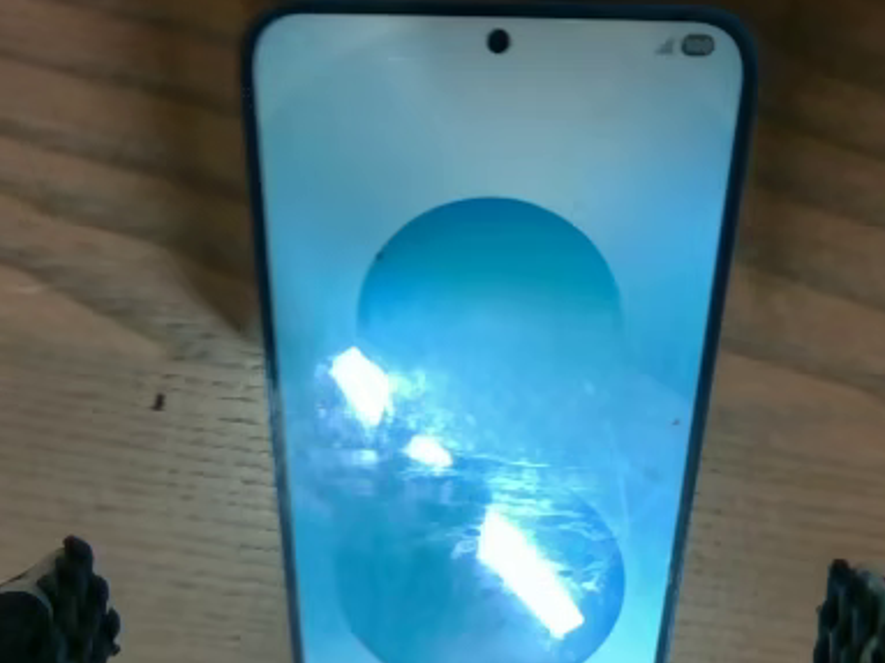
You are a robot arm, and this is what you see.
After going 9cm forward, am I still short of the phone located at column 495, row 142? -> nope
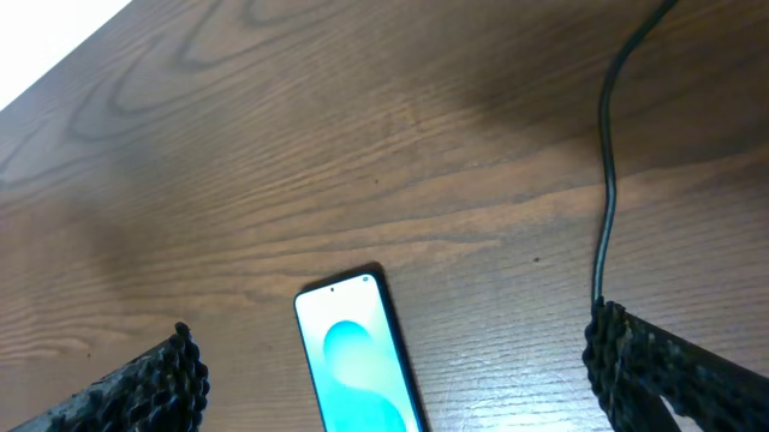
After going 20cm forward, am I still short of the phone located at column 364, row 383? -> nope
